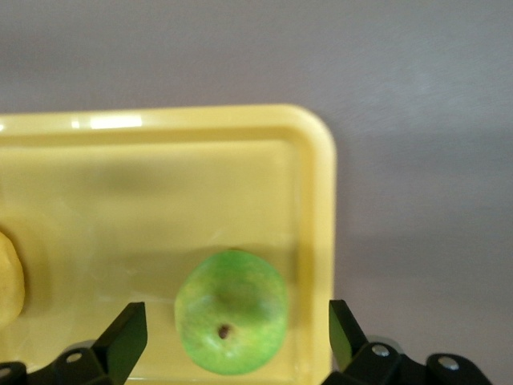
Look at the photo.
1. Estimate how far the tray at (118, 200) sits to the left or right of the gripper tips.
104mm left
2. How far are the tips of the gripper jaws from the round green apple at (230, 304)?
around 37mm
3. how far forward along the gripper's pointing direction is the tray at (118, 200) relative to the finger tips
around 99mm
